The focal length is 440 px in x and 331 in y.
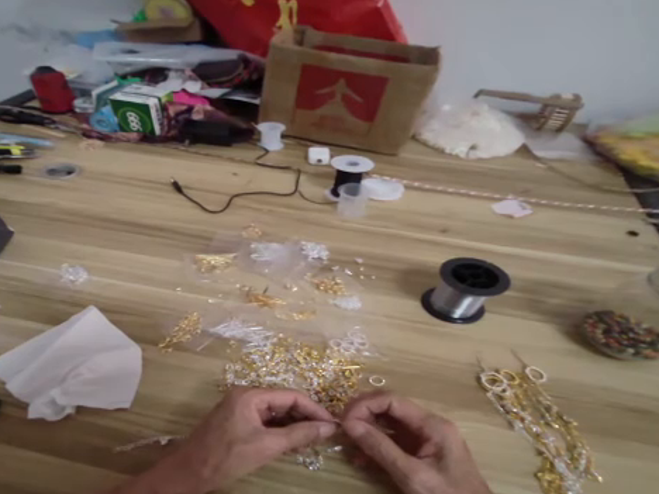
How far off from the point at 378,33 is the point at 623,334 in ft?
2.366

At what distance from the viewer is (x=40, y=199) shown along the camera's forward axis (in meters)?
0.580

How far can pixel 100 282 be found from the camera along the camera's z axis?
0.455 metres

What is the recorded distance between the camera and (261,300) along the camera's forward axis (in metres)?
0.460

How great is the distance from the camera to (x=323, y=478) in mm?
308

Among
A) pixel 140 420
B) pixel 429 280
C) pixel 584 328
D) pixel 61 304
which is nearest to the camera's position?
pixel 140 420

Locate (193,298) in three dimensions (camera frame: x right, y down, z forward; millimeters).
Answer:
(-147, 73, 450)

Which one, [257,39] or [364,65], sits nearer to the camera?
[364,65]

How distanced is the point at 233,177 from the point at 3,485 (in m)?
0.564

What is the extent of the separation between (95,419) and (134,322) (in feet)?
0.418

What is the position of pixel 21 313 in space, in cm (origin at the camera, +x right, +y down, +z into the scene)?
(-31.8, 8.9, 40.7)

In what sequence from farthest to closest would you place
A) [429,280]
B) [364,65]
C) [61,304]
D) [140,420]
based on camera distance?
[364,65] → [429,280] → [61,304] → [140,420]

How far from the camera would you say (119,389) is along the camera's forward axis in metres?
0.340

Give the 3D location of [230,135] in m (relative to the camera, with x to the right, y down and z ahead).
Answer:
(-0.173, -0.251, 0.766)

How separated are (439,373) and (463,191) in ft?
1.358

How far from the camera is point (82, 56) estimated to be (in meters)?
0.848

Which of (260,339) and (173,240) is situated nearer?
(260,339)

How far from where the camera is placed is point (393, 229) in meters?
0.615

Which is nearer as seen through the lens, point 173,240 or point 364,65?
point 173,240

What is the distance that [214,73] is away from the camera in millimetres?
832

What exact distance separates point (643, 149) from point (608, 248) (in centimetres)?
30.2

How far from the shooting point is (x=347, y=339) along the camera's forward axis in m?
0.431

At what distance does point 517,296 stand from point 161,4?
0.914 meters
